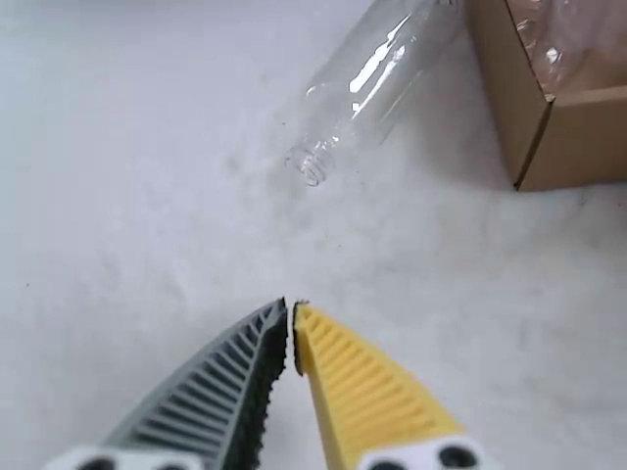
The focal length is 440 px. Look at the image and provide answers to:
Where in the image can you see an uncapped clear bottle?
(367, 82)

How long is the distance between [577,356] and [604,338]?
1.3cm

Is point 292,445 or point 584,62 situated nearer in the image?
point 292,445

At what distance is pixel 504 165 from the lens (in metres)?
0.205

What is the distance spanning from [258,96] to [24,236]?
14.7 centimetres

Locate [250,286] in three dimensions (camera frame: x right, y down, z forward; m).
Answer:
(-0.029, 0.023, 0.199)

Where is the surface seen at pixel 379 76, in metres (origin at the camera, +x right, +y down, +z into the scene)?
(0.035, -0.086, 0.240)

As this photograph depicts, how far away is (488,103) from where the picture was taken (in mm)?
223

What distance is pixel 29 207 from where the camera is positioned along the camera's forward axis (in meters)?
0.245

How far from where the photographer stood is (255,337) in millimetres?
114

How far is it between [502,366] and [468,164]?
93 millimetres

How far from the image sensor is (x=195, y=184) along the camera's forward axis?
232mm

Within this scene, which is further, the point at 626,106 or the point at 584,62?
the point at 584,62

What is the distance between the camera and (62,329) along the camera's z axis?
20.5cm

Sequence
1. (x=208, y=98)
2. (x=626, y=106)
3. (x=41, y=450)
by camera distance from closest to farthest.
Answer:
(x=626, y=106)
(x=41, y=450)
(x=208, y=98)

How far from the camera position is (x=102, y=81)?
278 mm

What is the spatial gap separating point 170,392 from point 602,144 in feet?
0.545

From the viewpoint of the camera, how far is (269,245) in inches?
8.14
